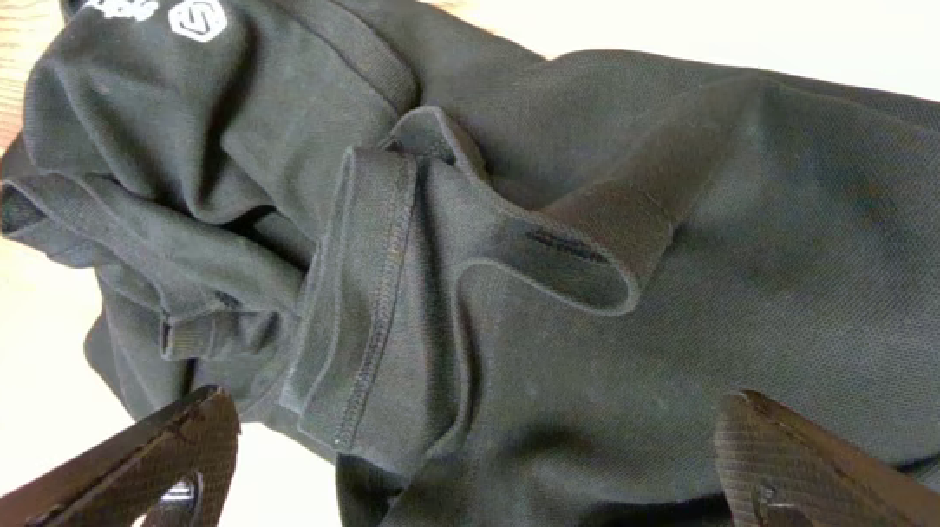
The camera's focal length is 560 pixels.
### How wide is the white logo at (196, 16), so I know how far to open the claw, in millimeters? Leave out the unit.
17

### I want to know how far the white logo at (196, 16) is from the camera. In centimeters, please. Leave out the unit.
19.7

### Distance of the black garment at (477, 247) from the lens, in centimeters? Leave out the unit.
17.1

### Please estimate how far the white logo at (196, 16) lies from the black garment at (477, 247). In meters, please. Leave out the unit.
0.130

